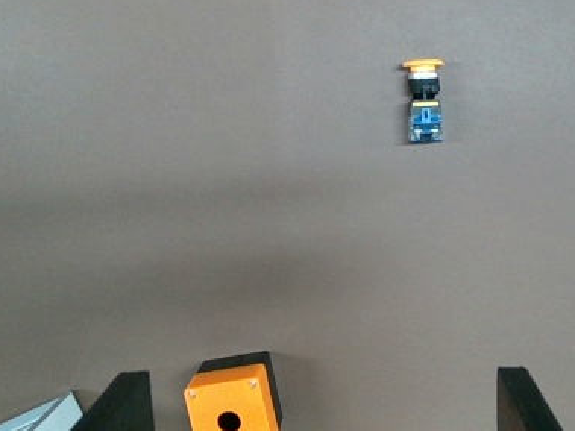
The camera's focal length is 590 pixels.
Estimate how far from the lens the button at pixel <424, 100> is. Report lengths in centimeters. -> About 52.2 centimeters.
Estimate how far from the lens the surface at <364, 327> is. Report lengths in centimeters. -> About 60.1 centimeters.
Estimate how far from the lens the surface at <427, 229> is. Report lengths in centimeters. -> About 57.4 centimeters.
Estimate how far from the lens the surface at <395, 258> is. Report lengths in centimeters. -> About 58.4 centimeters.
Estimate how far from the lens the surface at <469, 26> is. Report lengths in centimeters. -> About 53.1 centimeters.
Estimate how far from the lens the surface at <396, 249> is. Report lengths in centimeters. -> About 58.2 centimeters.
